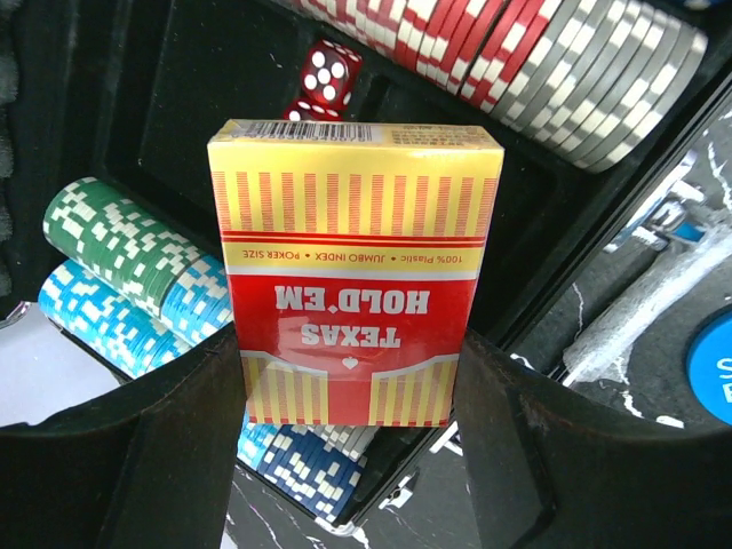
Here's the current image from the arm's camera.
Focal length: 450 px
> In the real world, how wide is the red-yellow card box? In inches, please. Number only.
2.5
